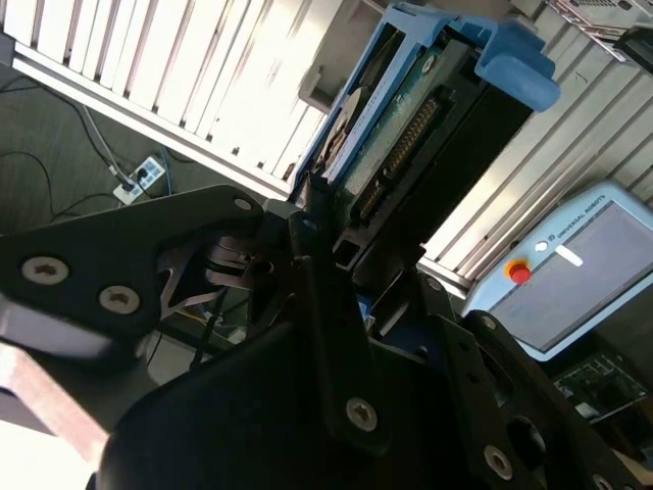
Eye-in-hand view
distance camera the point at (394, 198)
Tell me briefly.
The z-distance from the camera to the point at (394, 198) is 11.9 cm.
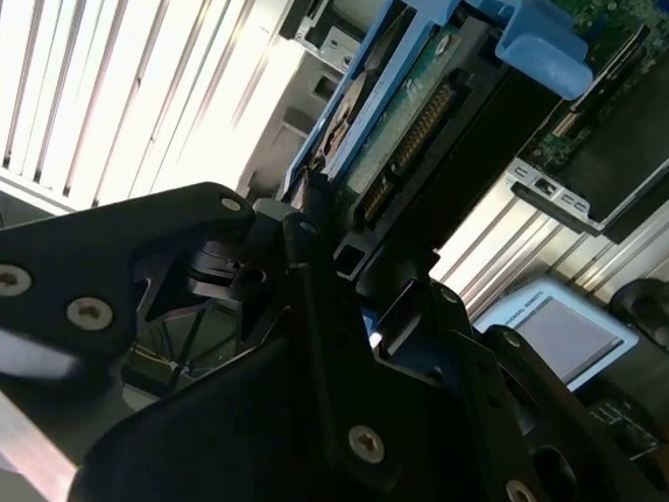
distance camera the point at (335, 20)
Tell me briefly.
The z-distance from the camera to the point at (335, 20) is 34.6 cm.
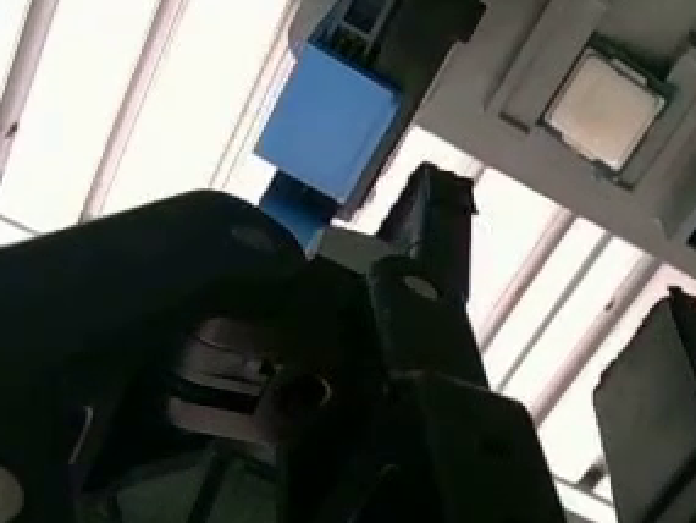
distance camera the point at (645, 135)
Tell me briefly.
The z-distance from the camera to the point at (645, 135) is 33.0 cm.
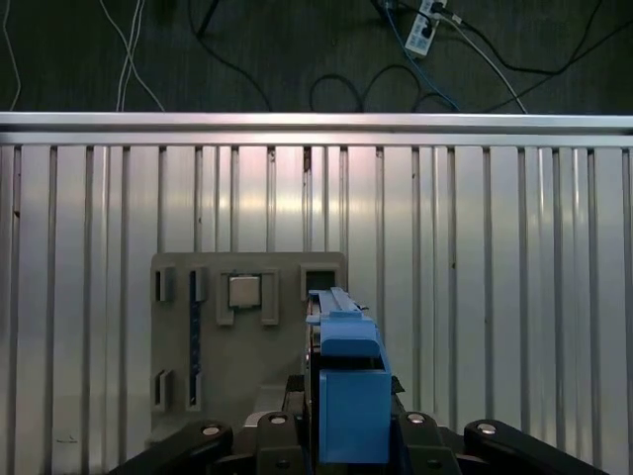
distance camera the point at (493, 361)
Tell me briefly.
The z-distance from the camera to the point at (493, 361) is 42.8 cm.
